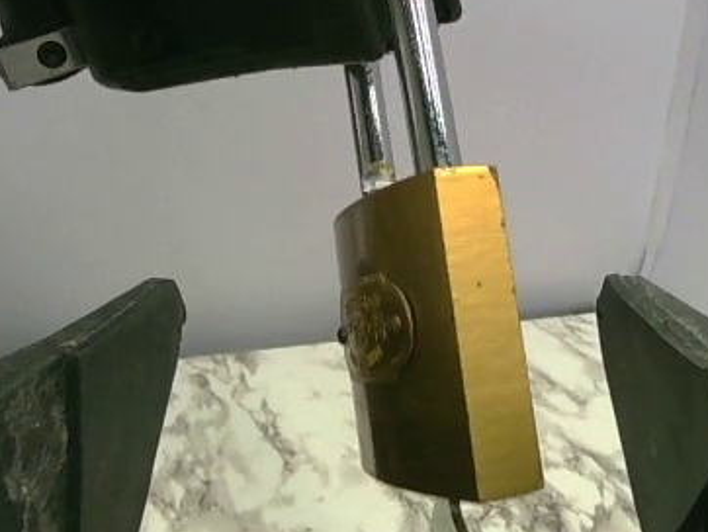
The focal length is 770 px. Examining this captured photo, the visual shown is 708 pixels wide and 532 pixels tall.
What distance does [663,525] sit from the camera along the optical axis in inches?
4.46

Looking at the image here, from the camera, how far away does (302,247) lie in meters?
0.820

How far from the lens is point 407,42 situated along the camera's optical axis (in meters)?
0.110

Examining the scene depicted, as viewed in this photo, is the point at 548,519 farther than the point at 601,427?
No

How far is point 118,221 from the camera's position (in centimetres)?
74.5

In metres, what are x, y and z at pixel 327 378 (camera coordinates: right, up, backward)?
(-0.025, -0.110, -0.779)

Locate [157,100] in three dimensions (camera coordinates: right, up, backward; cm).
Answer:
(-17.8, 15.0, -70.6)

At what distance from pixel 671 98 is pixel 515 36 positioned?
24.2cm

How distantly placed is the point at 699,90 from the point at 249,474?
2.154 ft

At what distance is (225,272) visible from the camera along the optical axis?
804mm

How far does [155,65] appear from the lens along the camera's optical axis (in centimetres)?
16.2

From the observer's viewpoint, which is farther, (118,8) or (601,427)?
(601,427)

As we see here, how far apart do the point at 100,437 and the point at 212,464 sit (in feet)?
1.844

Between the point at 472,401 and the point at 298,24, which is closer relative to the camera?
the point at 472,401

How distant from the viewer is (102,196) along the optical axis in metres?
0.730

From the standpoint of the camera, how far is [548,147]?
2.851 ft

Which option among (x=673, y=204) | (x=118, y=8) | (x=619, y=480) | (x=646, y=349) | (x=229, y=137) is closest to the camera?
(x=646, y=349)

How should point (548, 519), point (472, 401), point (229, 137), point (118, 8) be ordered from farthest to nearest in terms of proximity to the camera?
point (229, 137)
point (548, 519)
point (118, 8)
point (472, 401)

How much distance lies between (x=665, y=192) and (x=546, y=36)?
0.903 ft

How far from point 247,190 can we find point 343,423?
0.798 ft

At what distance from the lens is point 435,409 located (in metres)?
0.101

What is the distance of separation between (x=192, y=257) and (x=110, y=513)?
678 millimetres

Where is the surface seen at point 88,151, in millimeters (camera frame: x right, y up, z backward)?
(-237, 104, -708)
